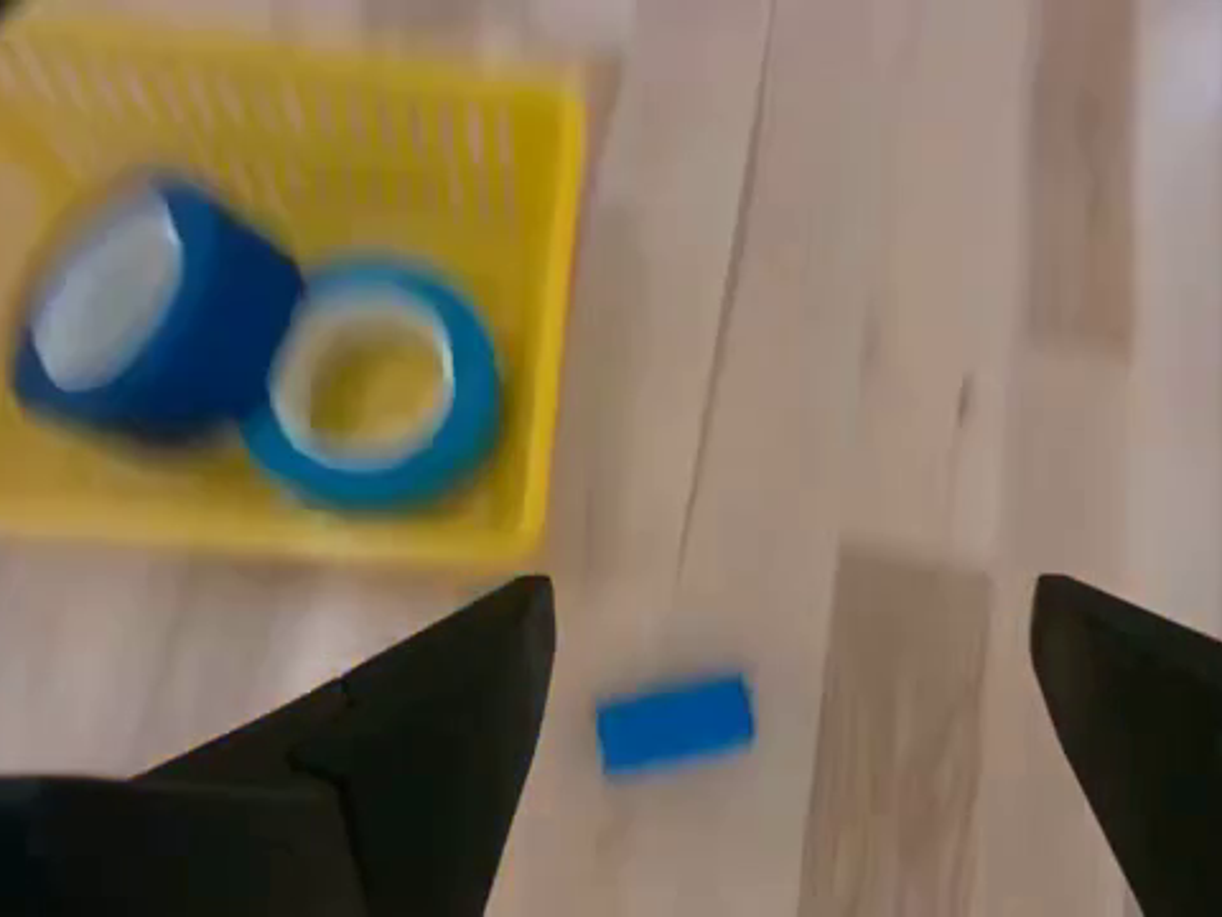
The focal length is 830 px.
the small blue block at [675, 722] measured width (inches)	0.7
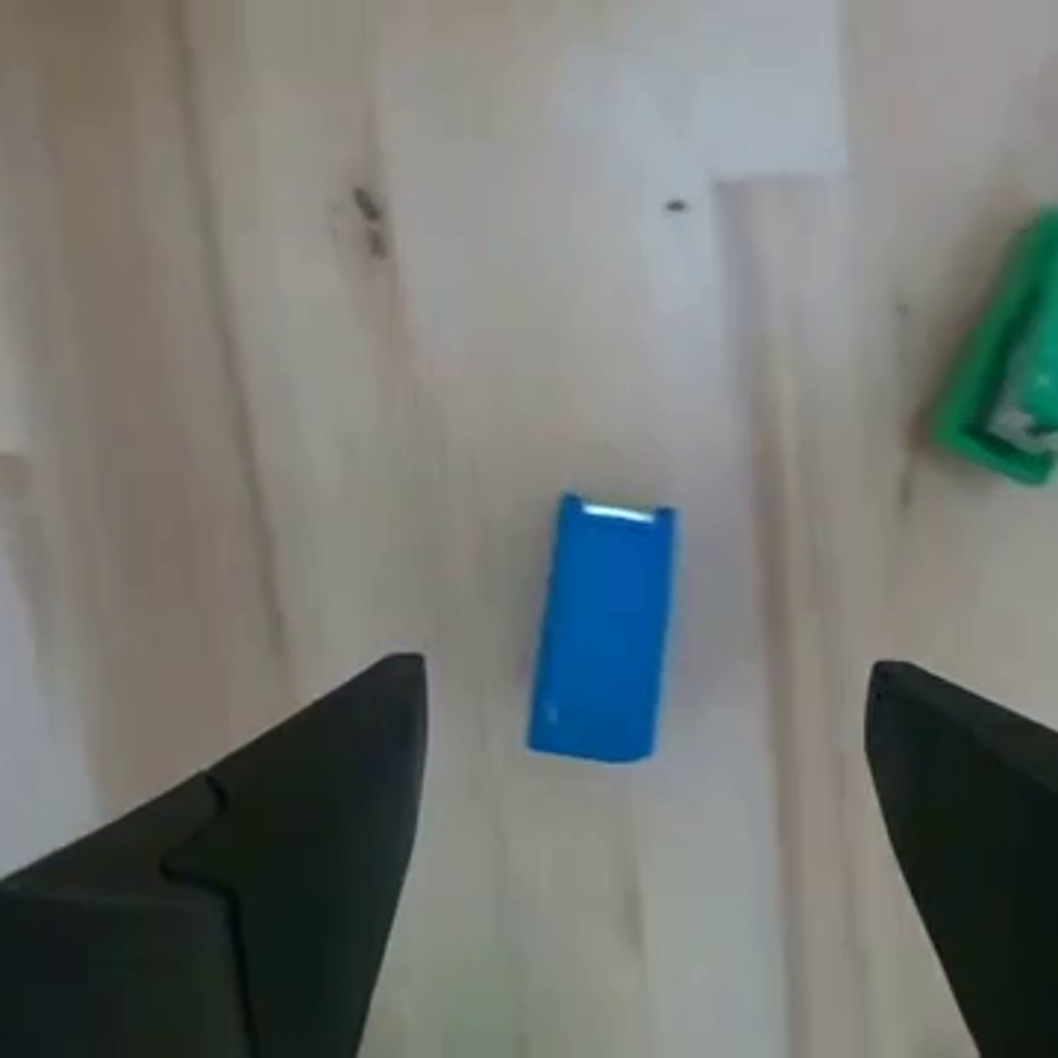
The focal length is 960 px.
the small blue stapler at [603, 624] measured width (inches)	0.7
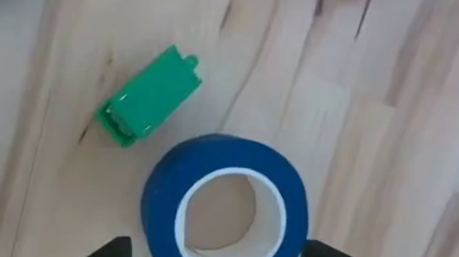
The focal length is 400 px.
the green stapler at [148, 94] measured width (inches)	0.7
